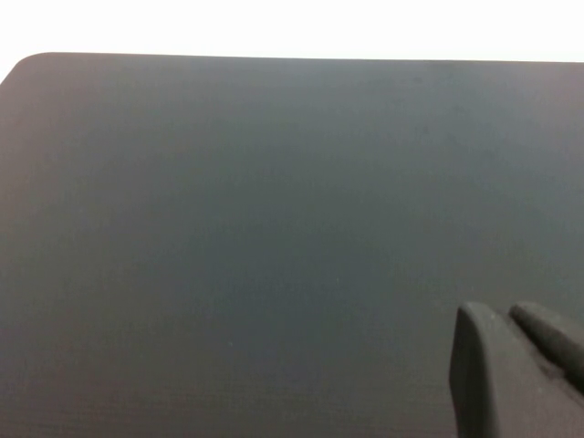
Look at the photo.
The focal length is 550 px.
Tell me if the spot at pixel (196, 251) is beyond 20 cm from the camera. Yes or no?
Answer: Yes
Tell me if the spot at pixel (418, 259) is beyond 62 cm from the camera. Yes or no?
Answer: No
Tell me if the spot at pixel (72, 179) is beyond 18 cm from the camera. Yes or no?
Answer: Yes
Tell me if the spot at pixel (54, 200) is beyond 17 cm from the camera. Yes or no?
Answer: Yes
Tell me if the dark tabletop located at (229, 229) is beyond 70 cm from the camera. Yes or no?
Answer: No
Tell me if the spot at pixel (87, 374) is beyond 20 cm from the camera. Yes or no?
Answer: Yes
